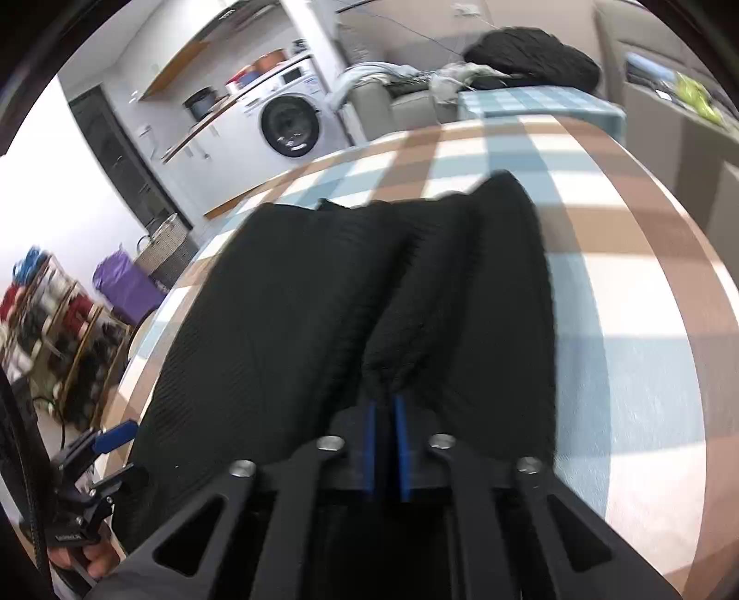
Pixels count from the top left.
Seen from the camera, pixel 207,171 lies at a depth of 2.237 m.
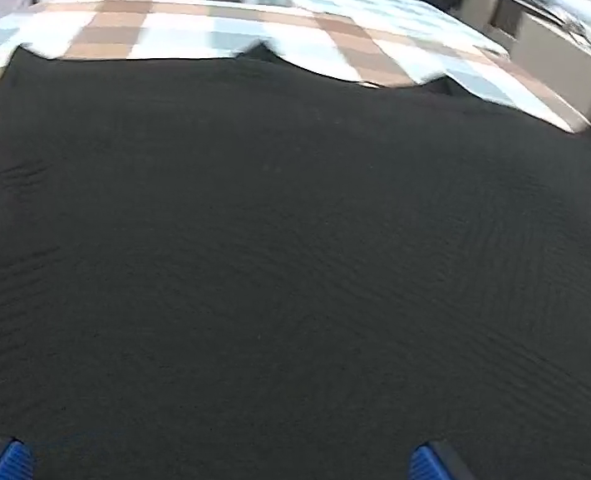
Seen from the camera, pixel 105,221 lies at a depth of 0.226 m.
